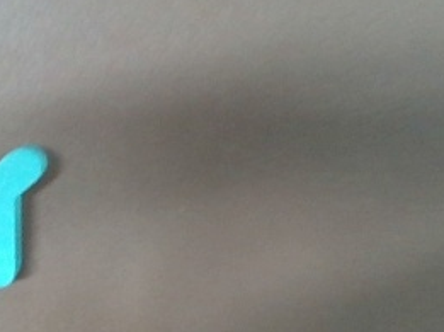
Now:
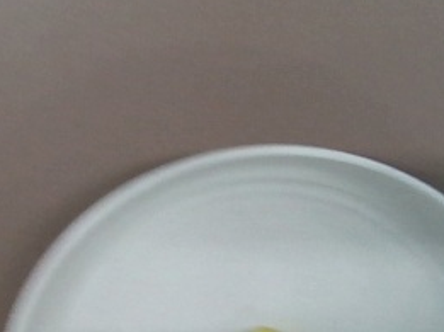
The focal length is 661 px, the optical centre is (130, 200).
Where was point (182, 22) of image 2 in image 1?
out of view
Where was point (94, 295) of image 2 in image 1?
out of view
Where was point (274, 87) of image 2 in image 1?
out of view
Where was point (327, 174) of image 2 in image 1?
out of view
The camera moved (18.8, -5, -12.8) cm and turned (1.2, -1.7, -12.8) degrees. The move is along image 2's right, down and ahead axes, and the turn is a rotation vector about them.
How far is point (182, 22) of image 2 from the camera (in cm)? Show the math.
In image 1: out of view, so can't triangulate
Depth by eye ≈ 24.1 cm
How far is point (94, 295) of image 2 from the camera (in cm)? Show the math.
In image 1: out of view, so can't triangulate
Depth by eye ≈ 25.4 cm
